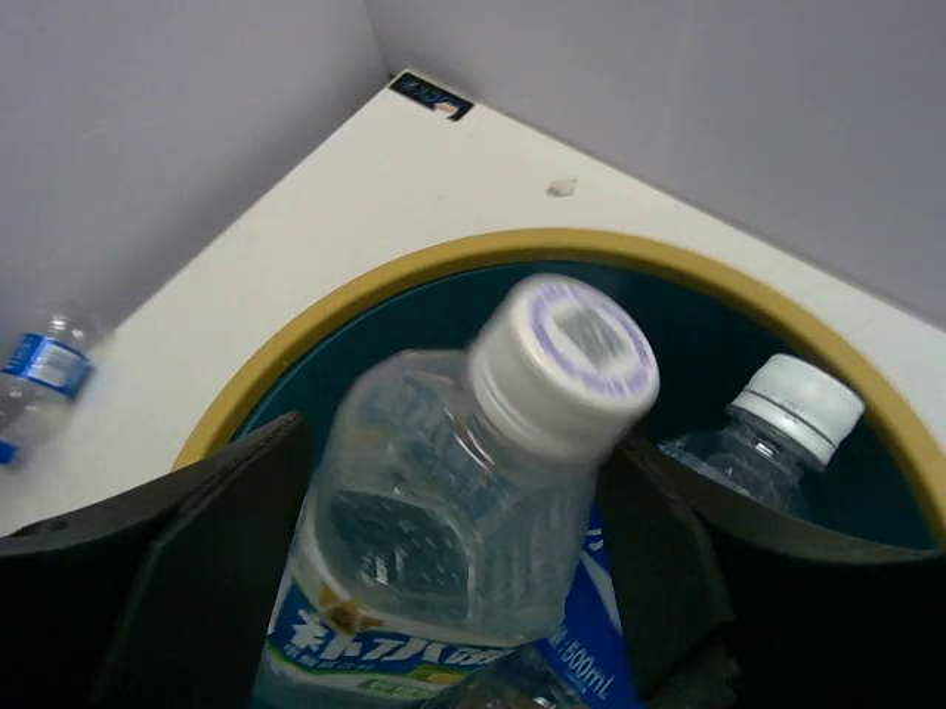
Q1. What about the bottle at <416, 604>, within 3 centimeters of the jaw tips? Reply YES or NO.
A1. NO

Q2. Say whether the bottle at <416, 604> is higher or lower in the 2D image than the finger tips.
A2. lower

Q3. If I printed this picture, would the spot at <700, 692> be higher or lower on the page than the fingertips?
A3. lower

